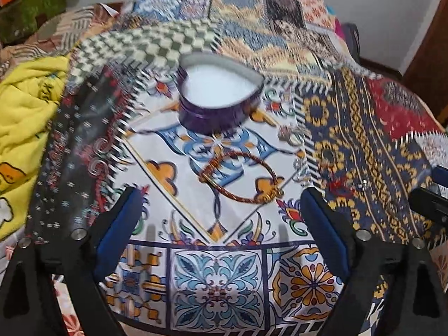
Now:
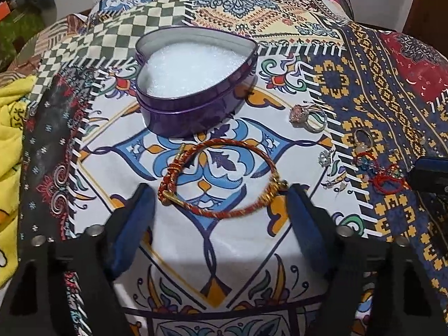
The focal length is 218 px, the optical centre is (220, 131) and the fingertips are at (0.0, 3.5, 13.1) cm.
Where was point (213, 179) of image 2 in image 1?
[223, 163]
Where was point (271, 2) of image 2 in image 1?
[282, 39]
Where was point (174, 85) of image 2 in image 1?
[204, 98]
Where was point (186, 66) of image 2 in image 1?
[214, 84]
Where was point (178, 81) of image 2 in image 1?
[207, 95]
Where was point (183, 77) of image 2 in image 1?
[211, 93]
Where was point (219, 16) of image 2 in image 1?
[240, 47]
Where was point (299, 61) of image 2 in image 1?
[293, 94]
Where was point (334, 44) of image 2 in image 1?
[324, 85]
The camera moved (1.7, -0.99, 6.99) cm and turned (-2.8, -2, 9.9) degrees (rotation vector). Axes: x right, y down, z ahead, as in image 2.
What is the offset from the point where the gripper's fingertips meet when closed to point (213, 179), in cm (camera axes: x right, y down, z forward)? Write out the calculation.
Match in image 1: (223, 163)
Lens distortion: small
Corrected for the turn = (223, 163) rotated by (2.8, 2, -9.9) degrees = (235, 151)
Disparity in y = 151 - 179 = -28 px
Pixels from centre = 151 - 131 = 20 px
Depth = (focal length * move down - pixels from centre * move ahead) / disparity = (218 * (-0.99) - 20 * 6.99) / (-28) = (-215.82 - 139.8) / (-28) = -355.62 / (-28) = 12.7 cm
Right of the camera = (x - centre x) * depth / focal length = (213 - 220) * 12.7 / 218 = -0.4 cm
Down from the camera = (y - centre y) * depth / focal length = (179 - 131) * 12.7 / 218 = 2.8 cm
From the fingertips = (right, down, depth) - fingertips = (-0.4, 2.8, 12.7) - (0.0, 3.5, 13.1) = (-0.4, -0.7, -0.4) cm
Between the fingers? yes
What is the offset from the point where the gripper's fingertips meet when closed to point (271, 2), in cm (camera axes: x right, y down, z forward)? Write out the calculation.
Match in image 1: (282, 39)
Lens distortion: too large to triangulate
Depth ~ 25.1 cm
Right of the camera ~ 6.8 cm
Down from the camera ~ -17.4 cm
From the fingertips = (right, down, depth) - fingertips = (6.8, -17.4, 25.1) - (0.0, 3.5, 13.1) = (6.8, -20.9, 12.0) cm
Between the fingers? no
